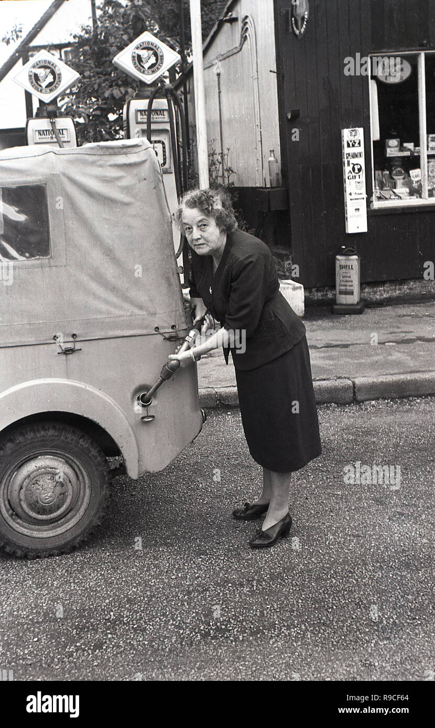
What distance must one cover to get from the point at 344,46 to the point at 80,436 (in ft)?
25.5

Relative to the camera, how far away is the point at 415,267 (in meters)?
10.6

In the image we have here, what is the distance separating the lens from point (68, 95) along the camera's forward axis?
1400 centimetres

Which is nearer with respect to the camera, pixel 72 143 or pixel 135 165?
pixel 135 165

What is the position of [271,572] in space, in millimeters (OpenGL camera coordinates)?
(269, -1044, -3895)

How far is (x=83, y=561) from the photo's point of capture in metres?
4.06

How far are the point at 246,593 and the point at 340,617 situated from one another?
480 mm

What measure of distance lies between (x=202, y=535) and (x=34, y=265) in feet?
5.72

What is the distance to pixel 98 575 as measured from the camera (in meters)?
3.92

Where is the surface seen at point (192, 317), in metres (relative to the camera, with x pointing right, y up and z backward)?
(-0.14, 0.26, -4.40)

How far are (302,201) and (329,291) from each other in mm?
1264

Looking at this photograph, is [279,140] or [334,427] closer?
[334,427]

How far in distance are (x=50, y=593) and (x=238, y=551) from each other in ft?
3.29

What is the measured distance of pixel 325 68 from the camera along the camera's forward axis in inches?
393

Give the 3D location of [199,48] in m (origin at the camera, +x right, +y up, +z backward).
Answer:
(-0.21, 3.75, -9.24)

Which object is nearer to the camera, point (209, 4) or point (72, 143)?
point (72, 143)

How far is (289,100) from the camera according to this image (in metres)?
9.98

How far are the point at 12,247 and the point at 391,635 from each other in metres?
2.53

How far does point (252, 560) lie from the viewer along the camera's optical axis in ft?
13.3

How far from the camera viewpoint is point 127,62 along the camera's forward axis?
941cm

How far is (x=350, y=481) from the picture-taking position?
16.7 ft
